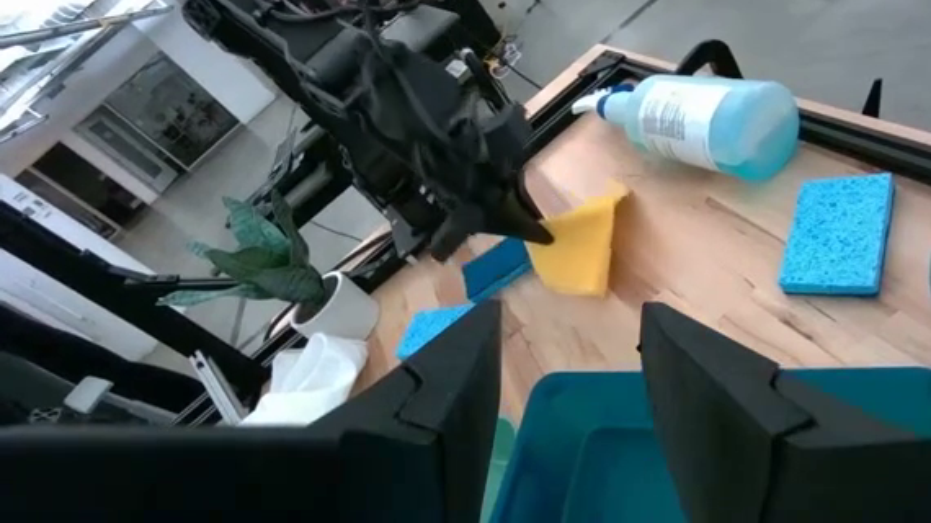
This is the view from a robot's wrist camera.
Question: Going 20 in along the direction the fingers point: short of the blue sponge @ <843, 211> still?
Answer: Nope

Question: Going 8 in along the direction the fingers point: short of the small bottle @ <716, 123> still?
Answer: Yep

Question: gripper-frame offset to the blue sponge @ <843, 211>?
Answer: Move 231 mm to the right, 71 mm down and 285 mm forward.

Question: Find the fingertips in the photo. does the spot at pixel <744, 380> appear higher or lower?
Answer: In the photo, the spot at pixel <744, 380> appears lower than the fingertips.

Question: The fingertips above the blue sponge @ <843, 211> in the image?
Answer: Nope.

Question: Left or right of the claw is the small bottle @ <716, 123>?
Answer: For the small bottle @ <716, 123>, it's right.

